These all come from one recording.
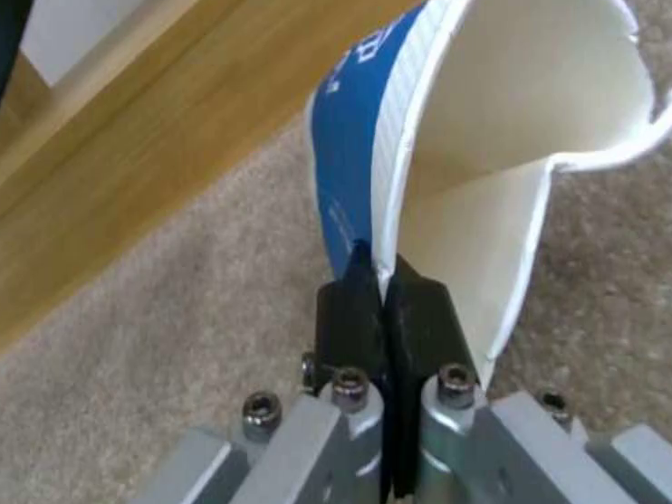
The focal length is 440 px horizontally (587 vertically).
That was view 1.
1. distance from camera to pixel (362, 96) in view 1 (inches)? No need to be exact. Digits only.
5
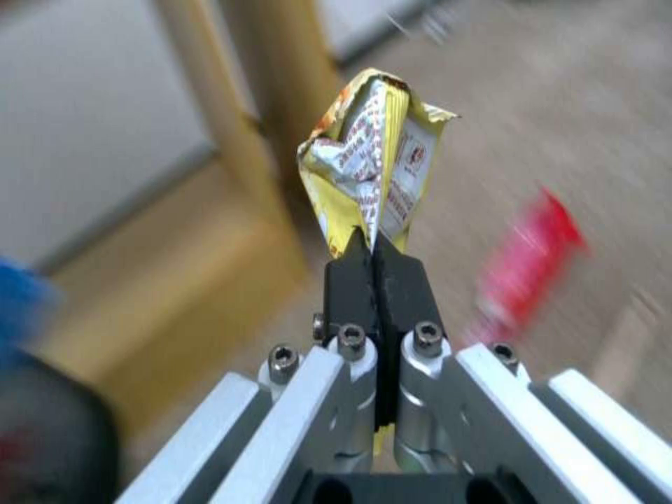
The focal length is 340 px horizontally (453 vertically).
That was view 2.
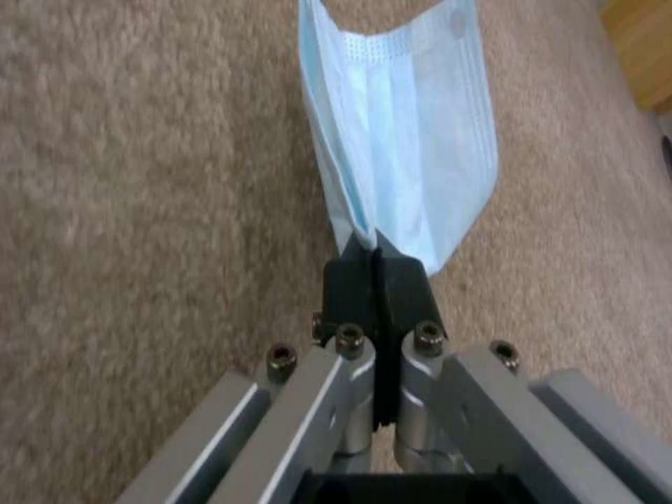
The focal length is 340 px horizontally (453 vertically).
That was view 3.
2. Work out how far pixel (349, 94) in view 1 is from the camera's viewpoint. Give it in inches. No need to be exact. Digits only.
6
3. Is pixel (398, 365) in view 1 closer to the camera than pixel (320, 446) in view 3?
No.
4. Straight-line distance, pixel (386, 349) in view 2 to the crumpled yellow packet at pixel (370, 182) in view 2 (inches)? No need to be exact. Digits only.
2
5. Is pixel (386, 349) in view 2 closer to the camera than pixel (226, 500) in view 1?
No.
